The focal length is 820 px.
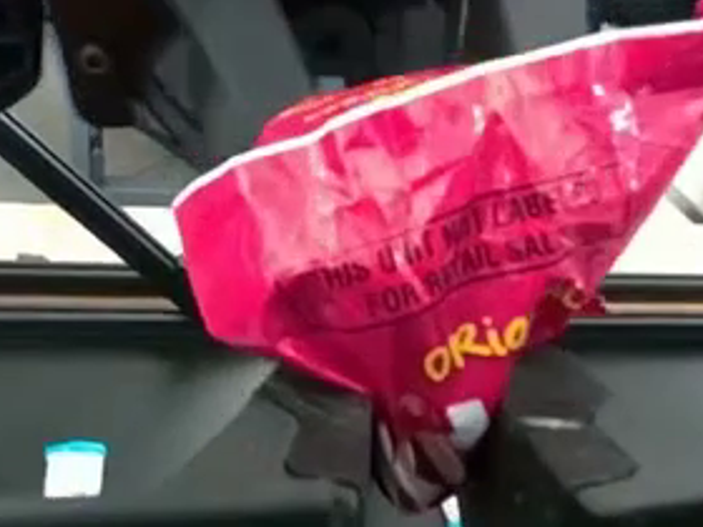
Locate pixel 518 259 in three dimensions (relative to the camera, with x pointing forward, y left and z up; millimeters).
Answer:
(80, -16, 1)

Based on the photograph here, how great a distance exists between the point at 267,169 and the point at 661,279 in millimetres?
698

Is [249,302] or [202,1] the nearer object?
[249,302]

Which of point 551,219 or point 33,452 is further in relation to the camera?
point 33,452

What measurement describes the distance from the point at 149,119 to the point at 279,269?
0.227ft

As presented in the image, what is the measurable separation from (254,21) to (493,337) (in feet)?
0.161

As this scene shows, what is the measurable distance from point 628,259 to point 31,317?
1.672ft

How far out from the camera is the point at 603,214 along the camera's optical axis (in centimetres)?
8.0

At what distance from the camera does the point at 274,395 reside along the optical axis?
0.078 meters

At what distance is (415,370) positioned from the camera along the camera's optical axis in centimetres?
8.1

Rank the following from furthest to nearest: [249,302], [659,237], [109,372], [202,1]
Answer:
[659,237] → [109,372] → [202,1] → [249,302]

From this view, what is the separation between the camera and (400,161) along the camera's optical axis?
0.077 metres

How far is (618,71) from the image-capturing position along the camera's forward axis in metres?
0.078

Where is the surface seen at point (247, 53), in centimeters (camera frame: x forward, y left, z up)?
(9.7, 1.3, 2.6)

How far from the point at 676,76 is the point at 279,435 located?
5.1 cm

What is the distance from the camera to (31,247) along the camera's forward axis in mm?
653

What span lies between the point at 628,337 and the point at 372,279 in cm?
62.5

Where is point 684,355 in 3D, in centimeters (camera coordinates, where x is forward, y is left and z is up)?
(66.0, -26.2, -7.1)

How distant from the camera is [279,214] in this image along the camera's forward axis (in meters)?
0.077

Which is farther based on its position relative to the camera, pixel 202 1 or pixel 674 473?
pixel 202 1

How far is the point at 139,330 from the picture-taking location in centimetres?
58.3

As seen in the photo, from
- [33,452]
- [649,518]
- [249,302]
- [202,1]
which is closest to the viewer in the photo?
[649,518]

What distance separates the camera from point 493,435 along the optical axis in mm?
79
